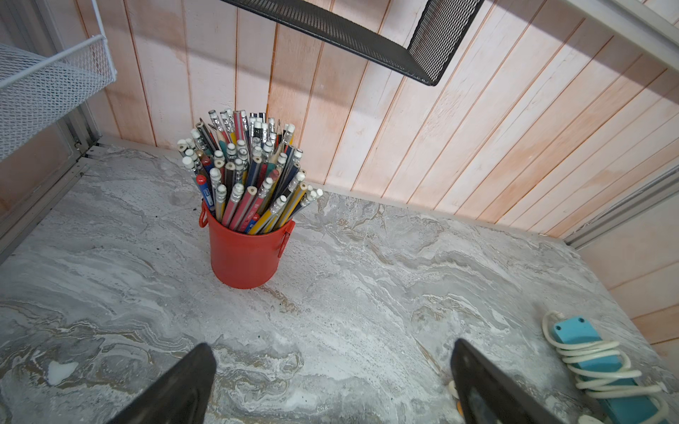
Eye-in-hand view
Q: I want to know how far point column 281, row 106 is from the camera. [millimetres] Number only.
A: 389
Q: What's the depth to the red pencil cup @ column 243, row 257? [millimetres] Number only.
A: 256
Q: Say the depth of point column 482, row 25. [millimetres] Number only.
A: 341
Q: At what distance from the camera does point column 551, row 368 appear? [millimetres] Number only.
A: 385
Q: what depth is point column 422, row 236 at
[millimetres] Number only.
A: 483
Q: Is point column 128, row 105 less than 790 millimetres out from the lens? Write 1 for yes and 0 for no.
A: 1
